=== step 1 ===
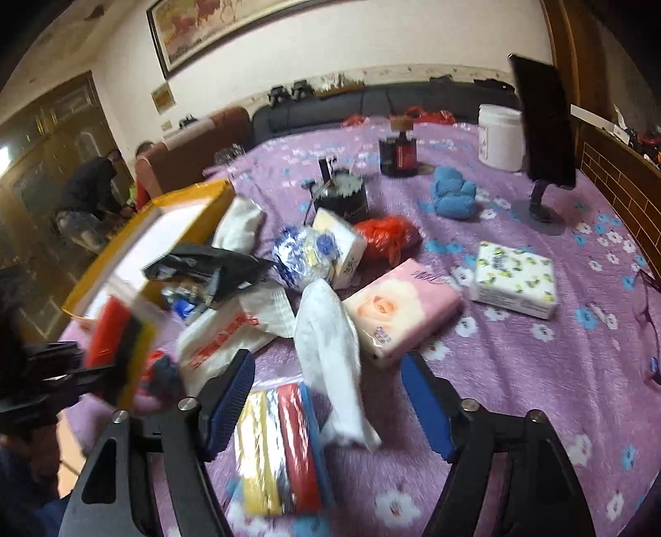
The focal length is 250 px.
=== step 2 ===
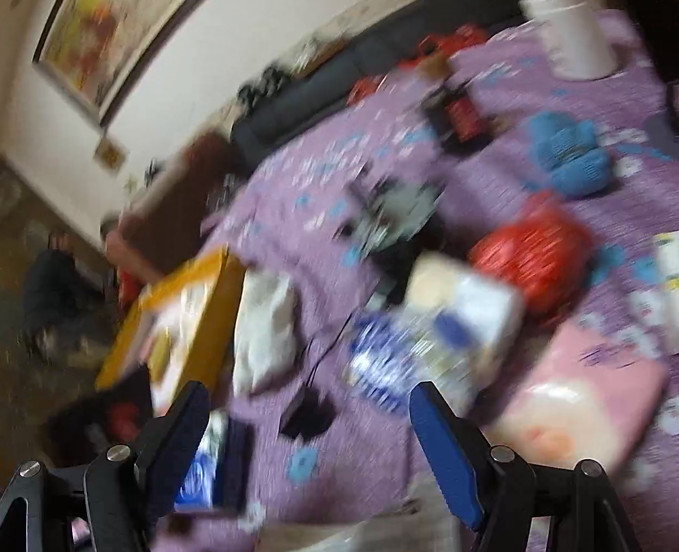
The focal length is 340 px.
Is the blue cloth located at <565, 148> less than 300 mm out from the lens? yes
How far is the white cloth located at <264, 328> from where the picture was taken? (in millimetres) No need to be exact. around 251 mm
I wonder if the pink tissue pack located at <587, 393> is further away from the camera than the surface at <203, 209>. no
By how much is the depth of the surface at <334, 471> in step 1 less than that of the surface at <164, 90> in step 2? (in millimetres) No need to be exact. 1529 mm
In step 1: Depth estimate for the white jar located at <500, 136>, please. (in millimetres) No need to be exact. around 291 mm
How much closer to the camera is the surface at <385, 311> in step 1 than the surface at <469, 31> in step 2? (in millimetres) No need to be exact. 751 mm
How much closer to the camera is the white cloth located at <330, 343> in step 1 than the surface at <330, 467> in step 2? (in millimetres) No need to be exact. 43 mm
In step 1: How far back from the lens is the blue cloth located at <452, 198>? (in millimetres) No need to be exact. around 249 mm
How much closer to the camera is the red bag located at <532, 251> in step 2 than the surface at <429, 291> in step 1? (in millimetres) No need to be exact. 24 mm
